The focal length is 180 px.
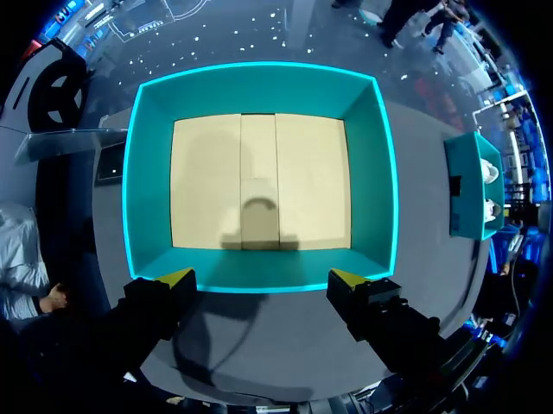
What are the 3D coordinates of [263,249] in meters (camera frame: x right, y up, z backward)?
(-0.012, -0.079, -0.330)

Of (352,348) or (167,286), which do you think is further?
(352,348)

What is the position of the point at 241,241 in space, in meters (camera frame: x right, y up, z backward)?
(-0.053, -0.065, -0.329)

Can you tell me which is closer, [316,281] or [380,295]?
[380,295]

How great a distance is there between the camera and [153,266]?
0.226 m

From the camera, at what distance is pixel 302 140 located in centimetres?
32.9

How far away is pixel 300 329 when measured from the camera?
34.2 centimetres

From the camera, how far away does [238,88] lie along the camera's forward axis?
243mm

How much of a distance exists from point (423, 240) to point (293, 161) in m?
0.404

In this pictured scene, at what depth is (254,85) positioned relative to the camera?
23.8cm

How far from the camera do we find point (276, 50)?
32.8 cm

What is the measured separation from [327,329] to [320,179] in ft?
1.129

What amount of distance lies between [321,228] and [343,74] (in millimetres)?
270

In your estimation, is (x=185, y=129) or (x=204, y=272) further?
(x=185, y=129)

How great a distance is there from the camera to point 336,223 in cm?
33.6

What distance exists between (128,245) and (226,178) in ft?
0.676

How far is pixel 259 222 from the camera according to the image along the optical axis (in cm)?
33.0
